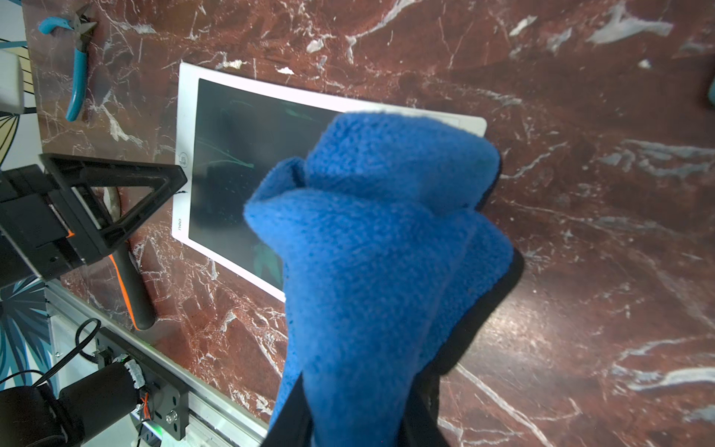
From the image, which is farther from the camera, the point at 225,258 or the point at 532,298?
the point at 225,258

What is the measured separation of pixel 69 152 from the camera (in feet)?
1.139

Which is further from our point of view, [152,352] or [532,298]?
[152,352]

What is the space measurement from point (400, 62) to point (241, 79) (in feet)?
0.424

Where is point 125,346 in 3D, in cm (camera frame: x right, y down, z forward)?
(-30.5, 15.9, 33.8)

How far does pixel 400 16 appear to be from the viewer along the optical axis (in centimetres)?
14.4

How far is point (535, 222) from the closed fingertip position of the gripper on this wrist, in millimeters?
112

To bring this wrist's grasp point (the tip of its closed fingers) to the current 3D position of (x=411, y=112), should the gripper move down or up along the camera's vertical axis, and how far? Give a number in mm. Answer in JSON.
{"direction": "up", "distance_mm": 109}

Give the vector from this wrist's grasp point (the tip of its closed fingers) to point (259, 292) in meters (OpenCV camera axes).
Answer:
(-0.083, 0.010, 0.129)

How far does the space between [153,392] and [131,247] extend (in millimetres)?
171

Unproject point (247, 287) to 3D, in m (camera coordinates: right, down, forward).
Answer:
(-0.095, 0.058, 0.230)

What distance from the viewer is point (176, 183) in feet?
0.712

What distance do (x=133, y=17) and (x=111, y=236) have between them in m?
0.217

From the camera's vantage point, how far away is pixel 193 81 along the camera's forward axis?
223 millimetres

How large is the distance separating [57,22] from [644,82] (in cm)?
53.7

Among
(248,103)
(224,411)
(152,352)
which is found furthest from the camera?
(152,352)

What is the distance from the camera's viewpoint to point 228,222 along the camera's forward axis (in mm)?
227

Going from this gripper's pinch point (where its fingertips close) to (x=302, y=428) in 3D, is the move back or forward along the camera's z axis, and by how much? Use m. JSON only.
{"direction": "back", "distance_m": 0.033}

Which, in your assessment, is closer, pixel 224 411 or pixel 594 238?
pixel 594 238

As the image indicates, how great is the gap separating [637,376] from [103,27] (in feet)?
1.666

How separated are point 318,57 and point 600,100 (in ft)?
0.506

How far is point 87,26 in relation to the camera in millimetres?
273

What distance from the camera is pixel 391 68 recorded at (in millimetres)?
150

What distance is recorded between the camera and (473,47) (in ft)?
0.429

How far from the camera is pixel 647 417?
121 millimetres

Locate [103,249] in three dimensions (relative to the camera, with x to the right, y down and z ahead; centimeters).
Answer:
(-16.5, 1.8, 16.7)

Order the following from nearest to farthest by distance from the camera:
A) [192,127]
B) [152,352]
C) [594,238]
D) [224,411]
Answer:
1. [594,238]
2. [192,127]
3. [224,411]
4. [152,352]
